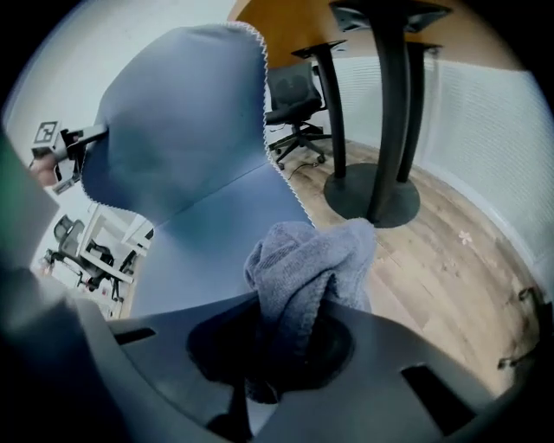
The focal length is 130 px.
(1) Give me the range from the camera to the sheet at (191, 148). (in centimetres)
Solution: 19.2 cm
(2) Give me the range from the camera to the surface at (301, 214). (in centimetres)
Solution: 17.6 cm
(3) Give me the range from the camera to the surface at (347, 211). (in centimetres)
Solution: 62.1 cm
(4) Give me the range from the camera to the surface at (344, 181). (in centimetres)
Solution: 74.3 cm
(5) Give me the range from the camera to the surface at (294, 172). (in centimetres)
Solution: 99.2 cm
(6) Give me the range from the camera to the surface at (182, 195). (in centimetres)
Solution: 25.0 cm
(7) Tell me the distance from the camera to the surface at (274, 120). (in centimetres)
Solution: 77.5 cm
